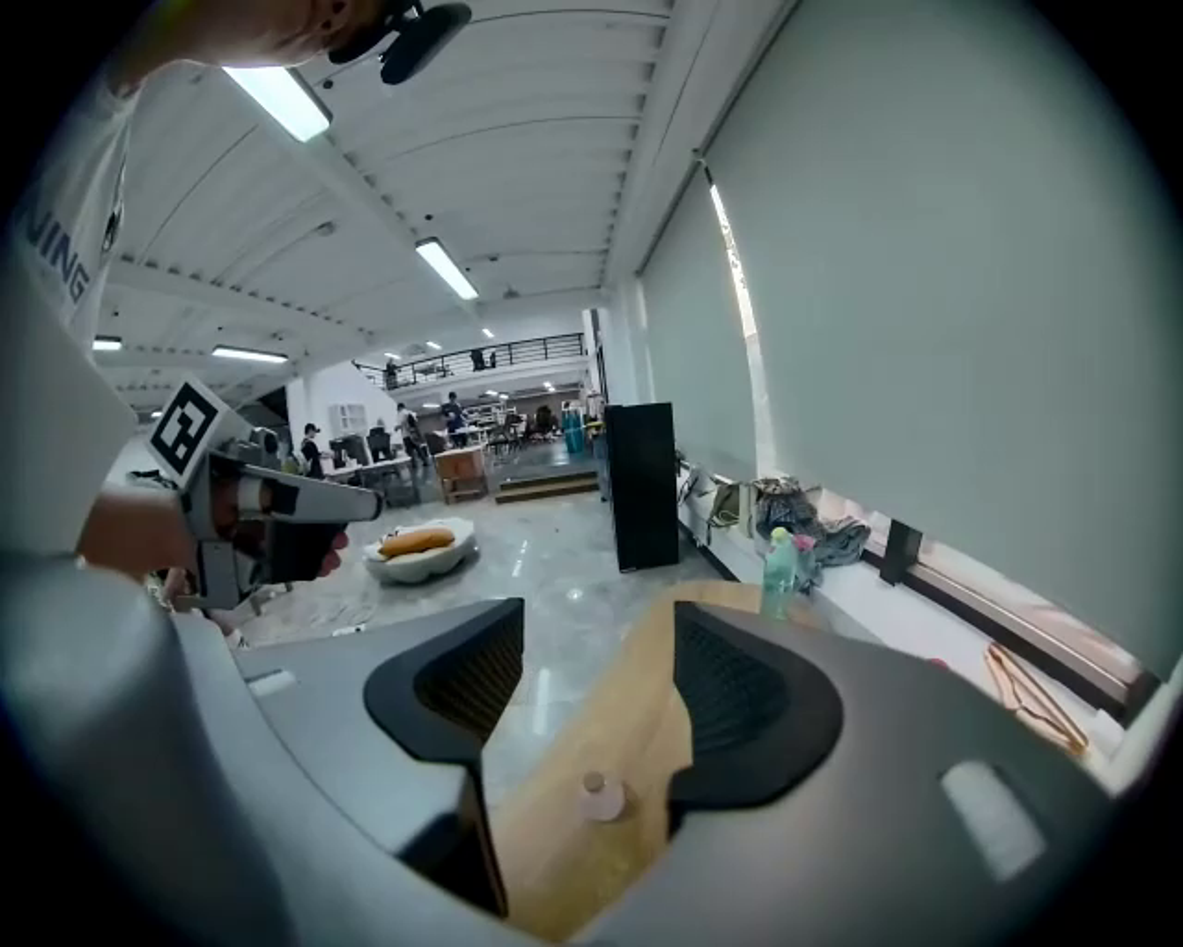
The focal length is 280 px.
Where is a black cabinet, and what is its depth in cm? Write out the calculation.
Position in the image: (640, 487)
Edge pixels: (610, 489), (675, 484)
Size in pixels = √((675 − 610)² + (489 − 484)²) = 65 px
Actual size ≈ 39.5 cm
Distance = focal length × actual size / size in pixels = 280 × 39.5 / 65 = 170.2 cm
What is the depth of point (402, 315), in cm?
321.4
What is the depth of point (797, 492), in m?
0.95
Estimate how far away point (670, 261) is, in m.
1.97
